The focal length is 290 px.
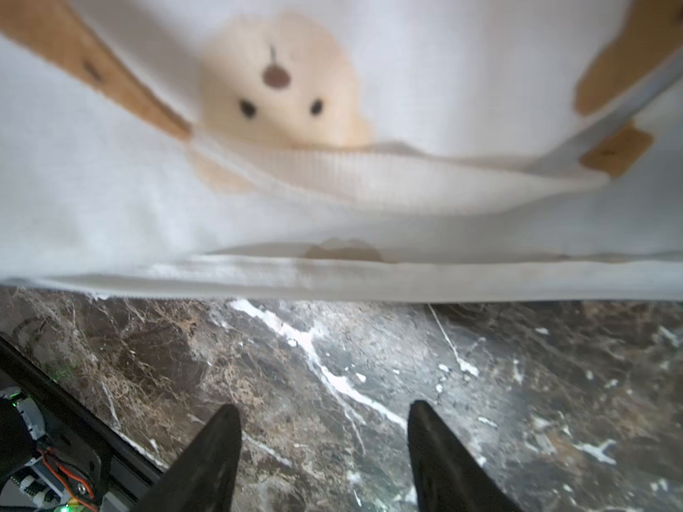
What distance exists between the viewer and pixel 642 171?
109 millimetres

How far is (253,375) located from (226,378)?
0.023m

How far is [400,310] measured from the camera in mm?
143

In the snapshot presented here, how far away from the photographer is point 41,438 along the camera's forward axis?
9.63 inches

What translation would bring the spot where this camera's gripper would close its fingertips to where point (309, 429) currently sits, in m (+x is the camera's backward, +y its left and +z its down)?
(-0.076, 0.013, 0.047)

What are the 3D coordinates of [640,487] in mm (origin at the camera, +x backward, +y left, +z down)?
(-127, -123, 89)

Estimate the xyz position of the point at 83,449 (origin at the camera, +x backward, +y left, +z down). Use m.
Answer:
(-0.232, 0.223, 0.156)

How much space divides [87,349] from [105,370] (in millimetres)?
24

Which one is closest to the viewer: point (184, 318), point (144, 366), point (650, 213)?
point (650, 213)

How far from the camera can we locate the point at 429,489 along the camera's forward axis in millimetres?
82

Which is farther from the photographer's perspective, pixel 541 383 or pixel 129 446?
pixel 129 446

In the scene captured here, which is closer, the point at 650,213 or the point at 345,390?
the point at 650,213

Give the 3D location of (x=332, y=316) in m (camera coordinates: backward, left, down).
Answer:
(-0.154, 0.005, 0.030)

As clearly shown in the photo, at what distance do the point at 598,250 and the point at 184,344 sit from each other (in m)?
0.228

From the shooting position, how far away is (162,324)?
0.194 meters

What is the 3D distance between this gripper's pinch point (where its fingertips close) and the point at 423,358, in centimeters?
6.7

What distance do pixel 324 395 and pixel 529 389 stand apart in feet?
0.327

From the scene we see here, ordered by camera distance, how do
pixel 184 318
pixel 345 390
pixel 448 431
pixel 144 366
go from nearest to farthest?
pixel 448 431, pixel 345 390, pixel 184 318, pixel 144 366

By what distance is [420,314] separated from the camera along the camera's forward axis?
141mm

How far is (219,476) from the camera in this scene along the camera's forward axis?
0.077 metres

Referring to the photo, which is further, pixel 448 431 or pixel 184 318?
pixel 184 318

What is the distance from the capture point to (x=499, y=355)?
0.134 meters

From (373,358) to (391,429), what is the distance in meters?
0.038

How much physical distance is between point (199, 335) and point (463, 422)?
0.161 meters

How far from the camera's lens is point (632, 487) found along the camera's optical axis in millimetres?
128

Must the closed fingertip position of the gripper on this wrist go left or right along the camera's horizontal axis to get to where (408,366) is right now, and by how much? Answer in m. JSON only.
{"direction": "right", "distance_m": 0.039}

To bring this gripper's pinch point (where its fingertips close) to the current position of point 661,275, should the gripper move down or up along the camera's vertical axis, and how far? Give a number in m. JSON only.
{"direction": "up", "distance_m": 0.043}
